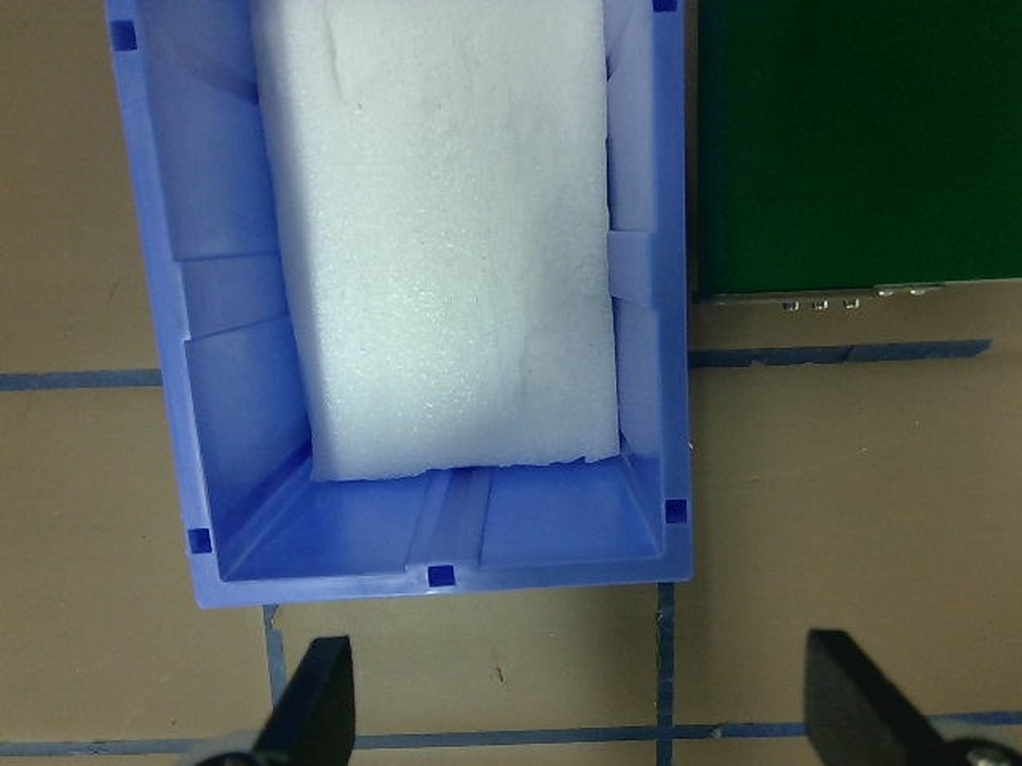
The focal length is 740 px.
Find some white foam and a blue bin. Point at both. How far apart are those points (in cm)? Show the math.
White foam: at (438, 126), depth ≈ 37.1 cm
Blue bin: at (275, 538), depth ≈ 34.6 cm
Offset across the image ≈ 21.3 cm
Depth offset = 37.1 − 34.6 = 2.5 cm
Total distance = √(offset across the image² + depth offset²) = √(21.3² + 2.5²) = 21.4 cm
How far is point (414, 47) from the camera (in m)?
0.362
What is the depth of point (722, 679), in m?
0.471
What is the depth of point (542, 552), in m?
0.318
